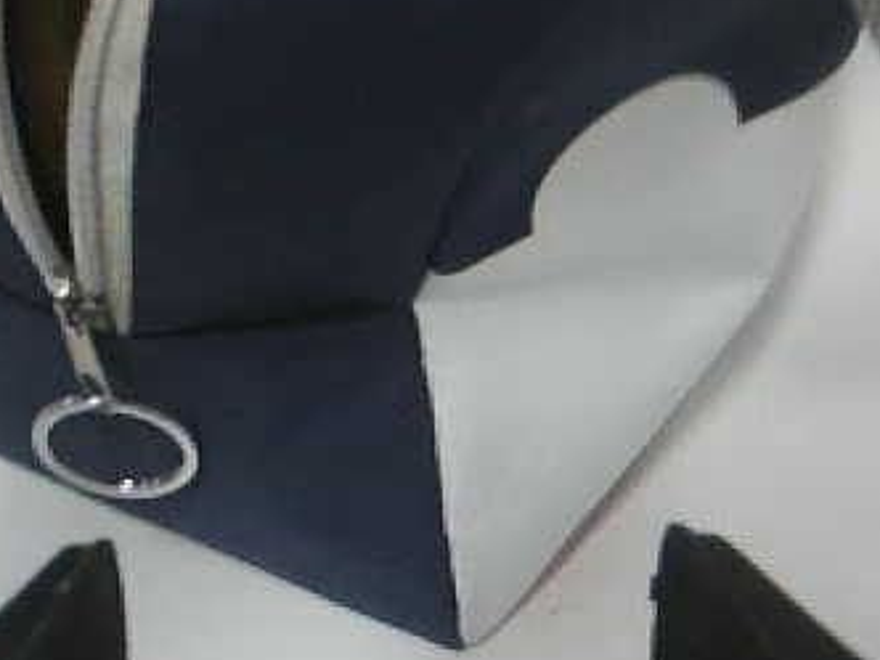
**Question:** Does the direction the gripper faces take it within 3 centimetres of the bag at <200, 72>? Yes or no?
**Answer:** no

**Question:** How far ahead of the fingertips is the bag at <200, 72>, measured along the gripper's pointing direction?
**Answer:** Estimated 6 centimetres.

